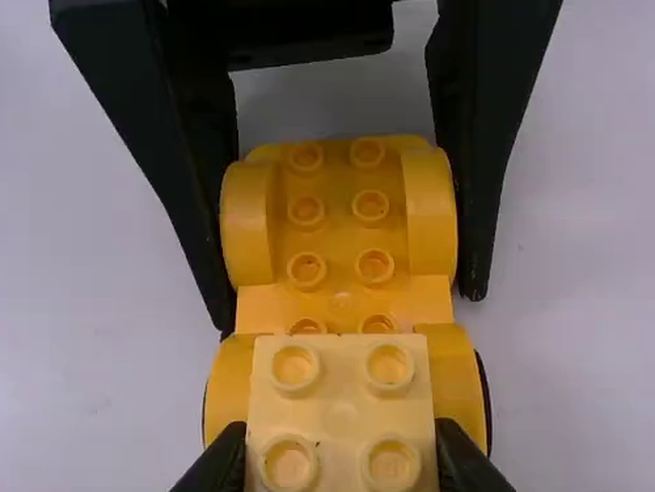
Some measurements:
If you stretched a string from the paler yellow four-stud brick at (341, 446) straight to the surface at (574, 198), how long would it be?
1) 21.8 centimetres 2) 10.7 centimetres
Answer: 2
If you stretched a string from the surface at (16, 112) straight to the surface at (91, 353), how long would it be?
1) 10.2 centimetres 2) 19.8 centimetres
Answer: 1
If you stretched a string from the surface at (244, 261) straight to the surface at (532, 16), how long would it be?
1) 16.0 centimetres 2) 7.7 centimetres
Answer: 2
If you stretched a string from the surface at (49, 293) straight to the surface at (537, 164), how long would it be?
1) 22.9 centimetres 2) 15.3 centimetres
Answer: 2
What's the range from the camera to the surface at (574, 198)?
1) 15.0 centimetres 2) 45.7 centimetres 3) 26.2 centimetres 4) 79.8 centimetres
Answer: 1
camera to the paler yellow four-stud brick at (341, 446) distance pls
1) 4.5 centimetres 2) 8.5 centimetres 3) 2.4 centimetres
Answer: 2
